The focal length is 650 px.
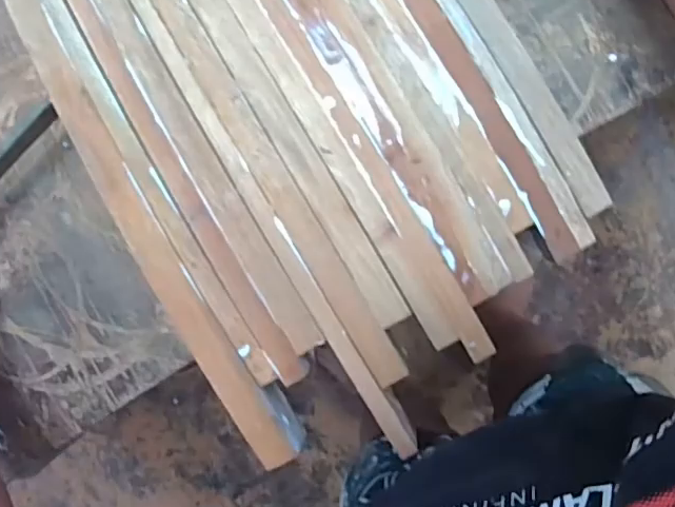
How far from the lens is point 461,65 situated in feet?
1.287

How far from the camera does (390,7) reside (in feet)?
1.296

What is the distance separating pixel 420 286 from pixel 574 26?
25.3cm

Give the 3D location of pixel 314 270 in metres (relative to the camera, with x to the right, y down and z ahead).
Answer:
(-0.015, 0.011, 0.410)

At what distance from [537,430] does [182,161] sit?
0.920 feet

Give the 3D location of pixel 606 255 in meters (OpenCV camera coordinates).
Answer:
(0.567, -0.004, 1.298)

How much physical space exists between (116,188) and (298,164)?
124 mm

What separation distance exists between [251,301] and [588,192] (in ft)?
0.739

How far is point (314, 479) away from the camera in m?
1.374

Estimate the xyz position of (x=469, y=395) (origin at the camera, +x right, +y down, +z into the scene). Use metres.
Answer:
(0.282, 0.300, 1.341)

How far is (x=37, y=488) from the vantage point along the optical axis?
58.98 inches

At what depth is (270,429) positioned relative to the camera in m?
0.416

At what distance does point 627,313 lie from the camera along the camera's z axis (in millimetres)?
1313

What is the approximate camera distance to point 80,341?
20.79 inches

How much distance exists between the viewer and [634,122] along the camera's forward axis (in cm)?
124.8

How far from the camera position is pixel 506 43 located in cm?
38.9
